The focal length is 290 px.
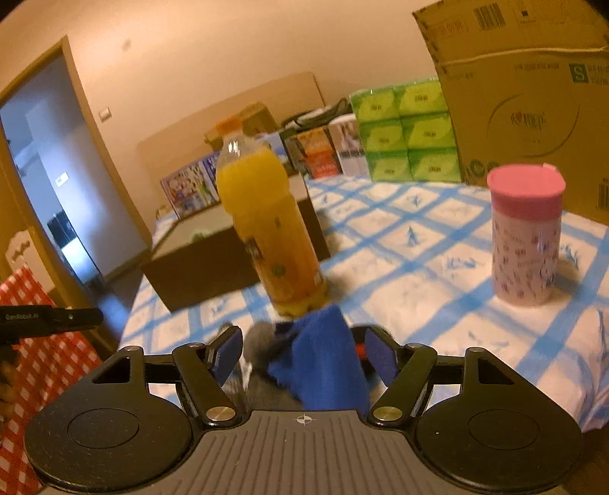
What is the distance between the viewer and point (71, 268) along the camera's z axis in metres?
2.540

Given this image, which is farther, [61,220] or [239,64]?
[61,220]

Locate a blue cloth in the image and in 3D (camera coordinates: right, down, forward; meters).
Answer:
[324,358], at (0.016, 0.076, 0.218)

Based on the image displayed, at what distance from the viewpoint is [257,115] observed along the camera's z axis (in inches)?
61.71

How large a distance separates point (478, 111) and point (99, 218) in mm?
3288

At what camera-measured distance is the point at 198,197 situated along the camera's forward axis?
42.21 inches

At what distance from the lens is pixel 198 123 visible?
162.3 cm

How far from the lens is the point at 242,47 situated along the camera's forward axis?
155.5 cm

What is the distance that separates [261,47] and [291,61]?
0.251 metres

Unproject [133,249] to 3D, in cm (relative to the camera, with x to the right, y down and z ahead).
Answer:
(-189.4, -14.5, 276.7)

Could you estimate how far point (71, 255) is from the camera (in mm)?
2510

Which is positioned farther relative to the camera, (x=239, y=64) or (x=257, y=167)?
(x=239, y=64)

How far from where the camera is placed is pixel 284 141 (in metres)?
0.985

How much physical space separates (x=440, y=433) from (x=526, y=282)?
0.277 meters

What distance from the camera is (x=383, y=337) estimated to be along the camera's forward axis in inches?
5.04

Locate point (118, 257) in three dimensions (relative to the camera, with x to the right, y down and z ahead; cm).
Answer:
(-209.1, -6.1, 273.4)

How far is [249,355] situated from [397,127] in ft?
1.988

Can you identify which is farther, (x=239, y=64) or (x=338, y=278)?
(x=239, y=64)
